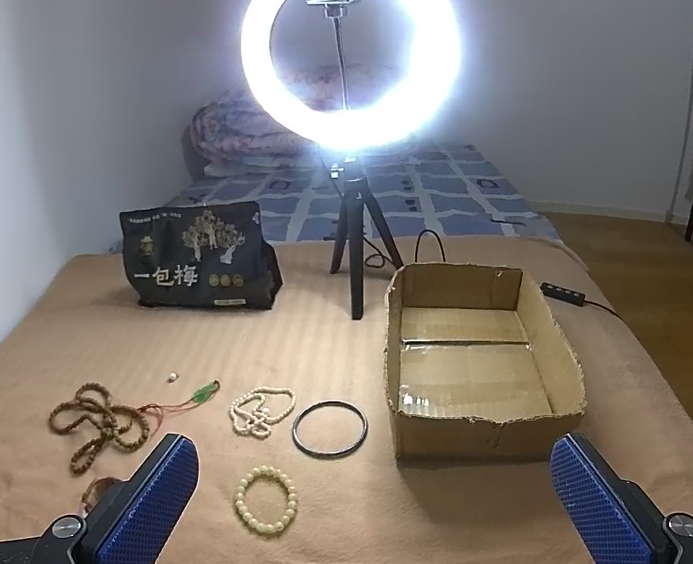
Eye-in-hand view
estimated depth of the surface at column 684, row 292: 1.144 meters
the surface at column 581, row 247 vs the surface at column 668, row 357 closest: the surface at column 668, row 357
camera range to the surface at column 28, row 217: 0.621 meters
